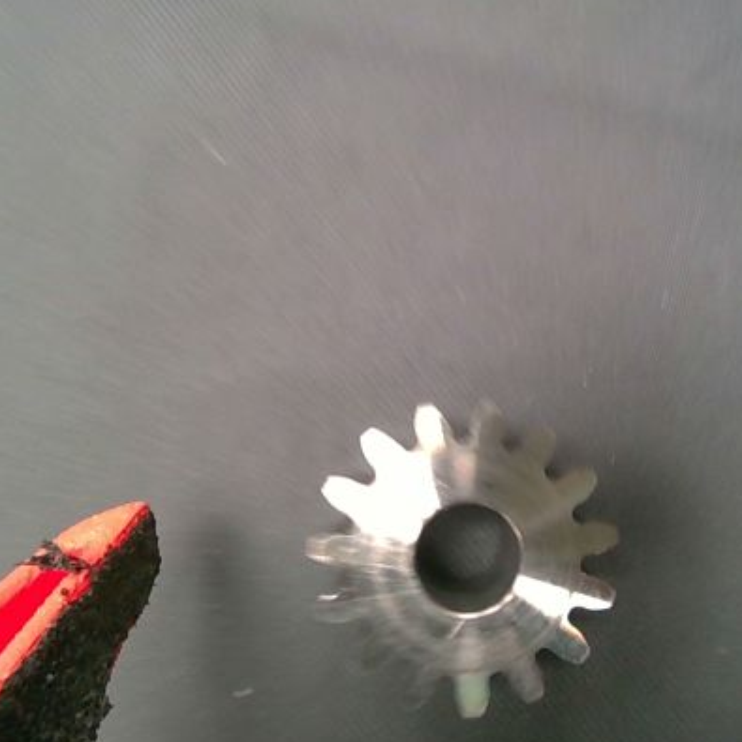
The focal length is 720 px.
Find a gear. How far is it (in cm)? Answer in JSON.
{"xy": [463, 551], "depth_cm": 11.2}
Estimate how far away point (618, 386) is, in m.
0.124
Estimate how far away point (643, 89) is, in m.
0.131
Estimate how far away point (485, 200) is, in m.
0.127
